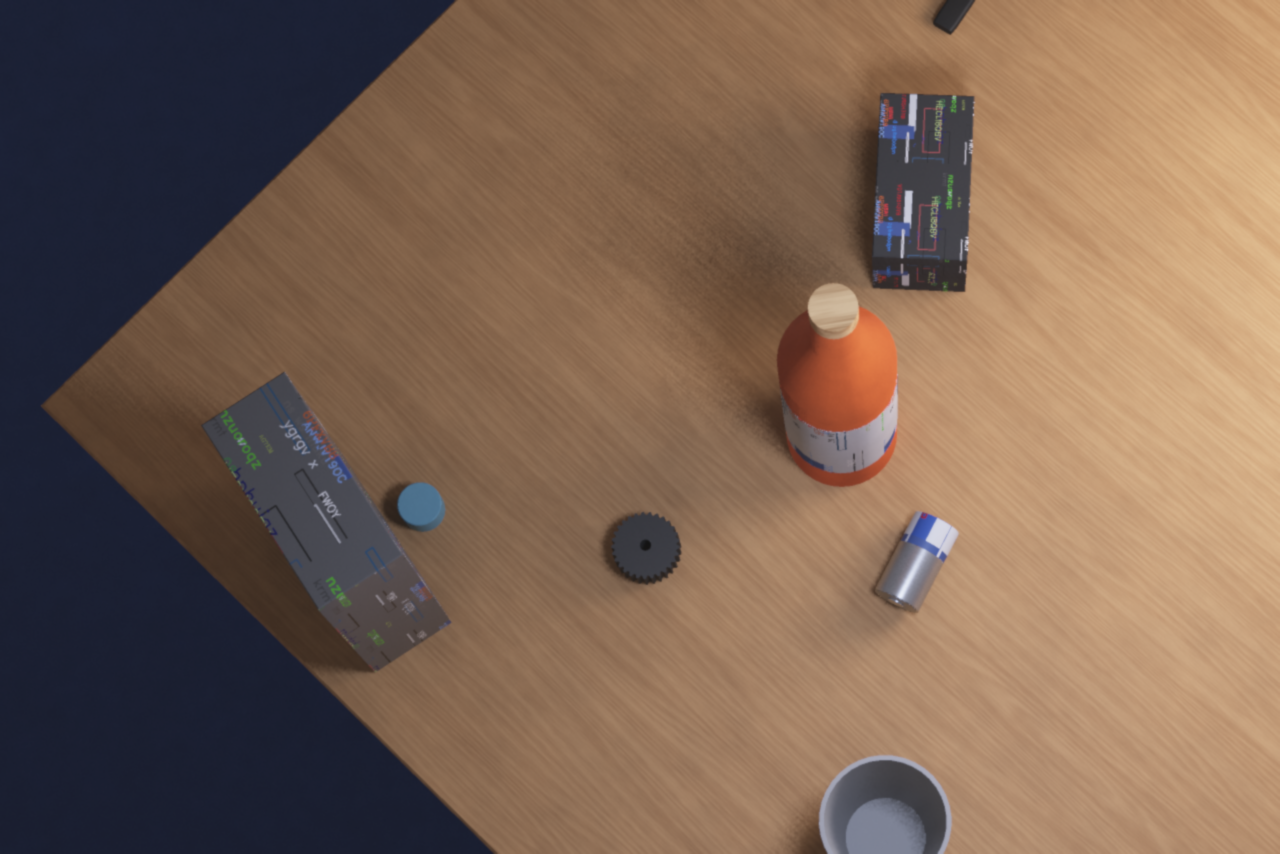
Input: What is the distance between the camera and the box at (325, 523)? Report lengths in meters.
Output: Maybe 1.94 metres.
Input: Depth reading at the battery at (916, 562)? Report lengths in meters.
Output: Roughly 2.10 metres.
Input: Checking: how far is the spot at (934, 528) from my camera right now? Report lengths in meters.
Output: Roughly 2.10 metres.
